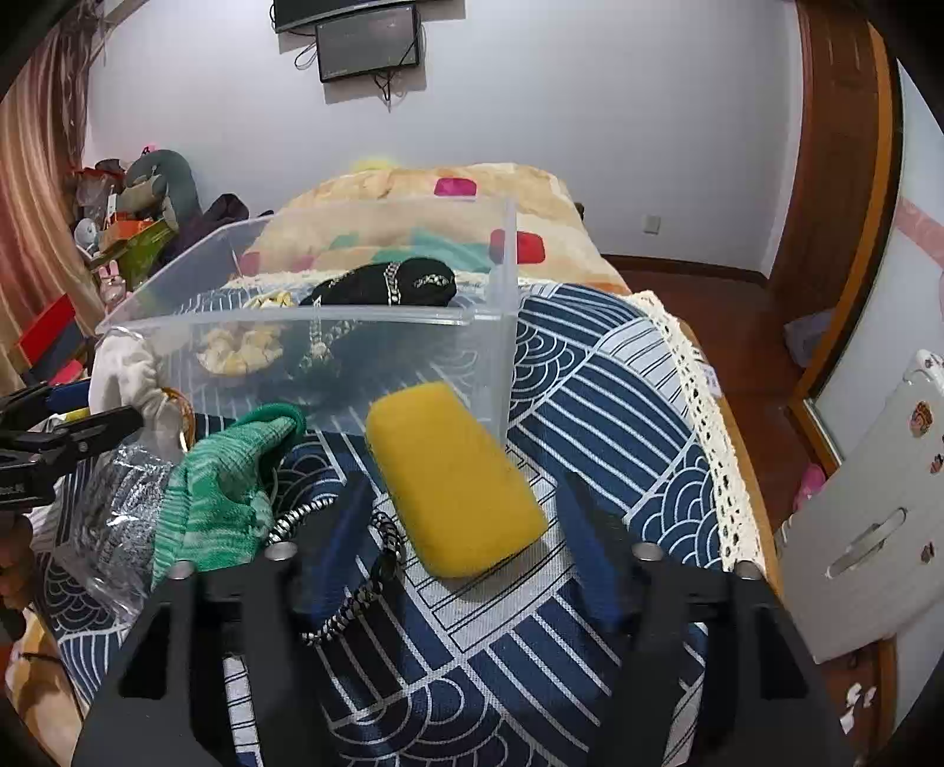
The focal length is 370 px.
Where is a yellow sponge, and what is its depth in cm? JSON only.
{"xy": [447, 471], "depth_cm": 10.6}
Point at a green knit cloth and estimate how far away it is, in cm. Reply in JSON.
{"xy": [224, 484], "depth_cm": 9.9}
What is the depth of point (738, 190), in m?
1.208
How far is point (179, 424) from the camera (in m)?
0.148
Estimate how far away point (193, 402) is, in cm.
17.3
